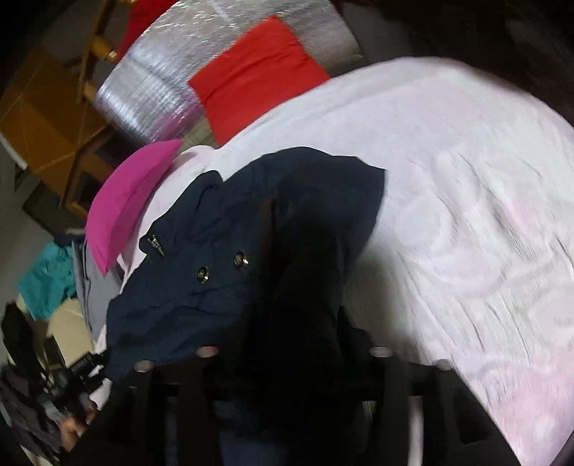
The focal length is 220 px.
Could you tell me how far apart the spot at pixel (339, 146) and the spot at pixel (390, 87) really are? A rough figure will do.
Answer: Estimated: 18 cm.
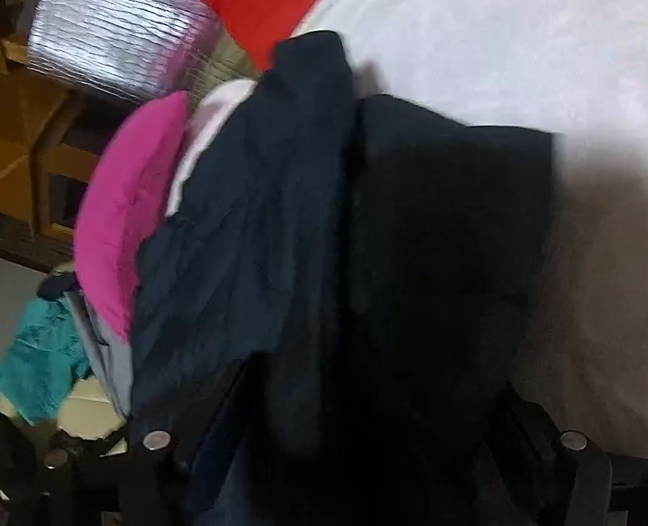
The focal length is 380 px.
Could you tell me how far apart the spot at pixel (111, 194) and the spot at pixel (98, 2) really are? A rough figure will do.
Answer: Estimated: 54 cm.
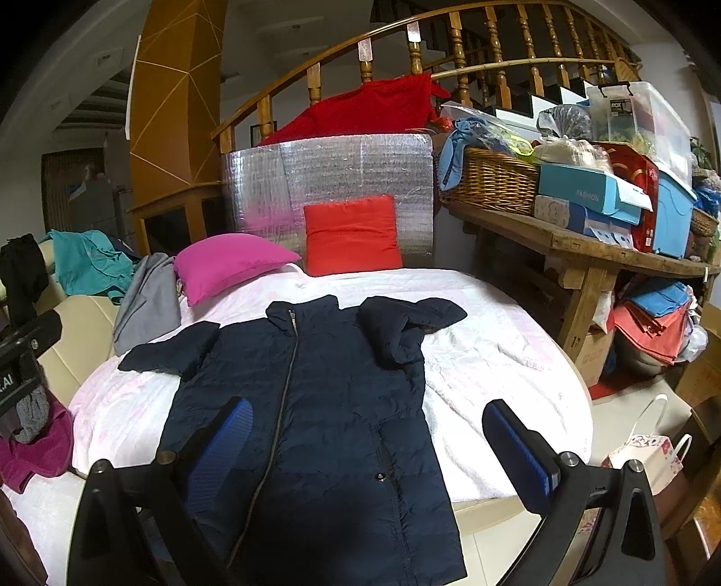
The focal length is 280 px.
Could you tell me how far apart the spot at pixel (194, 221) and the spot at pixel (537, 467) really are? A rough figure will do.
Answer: Estimated: 131 cm.
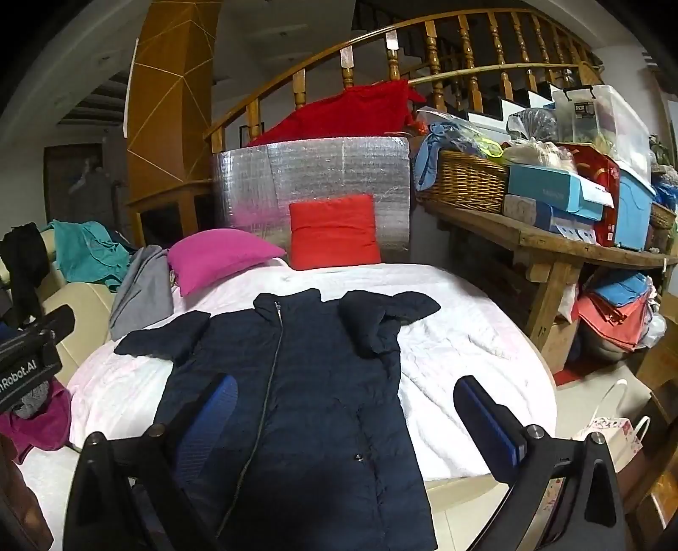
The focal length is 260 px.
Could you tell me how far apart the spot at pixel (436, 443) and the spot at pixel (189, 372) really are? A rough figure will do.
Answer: Estimated: 49 cm.
